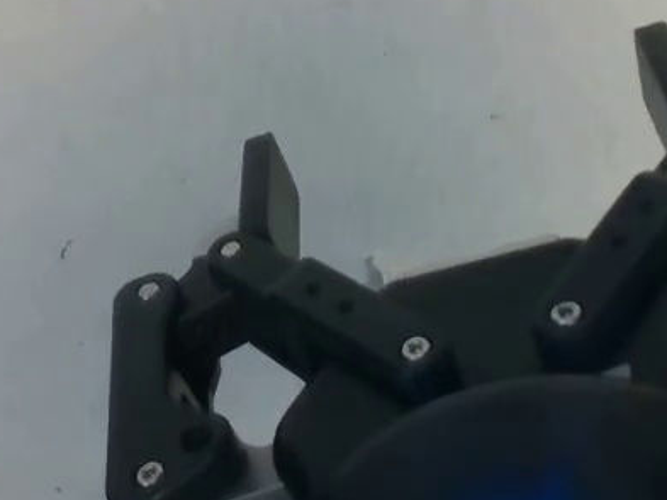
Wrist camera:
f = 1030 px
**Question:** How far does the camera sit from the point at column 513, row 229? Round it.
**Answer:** 20 inches.

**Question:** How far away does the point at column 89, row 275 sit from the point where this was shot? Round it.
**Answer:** 21 inches.

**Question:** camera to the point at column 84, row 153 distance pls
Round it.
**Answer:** 19 inches.

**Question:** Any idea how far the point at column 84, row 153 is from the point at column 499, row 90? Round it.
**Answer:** 8 inches.

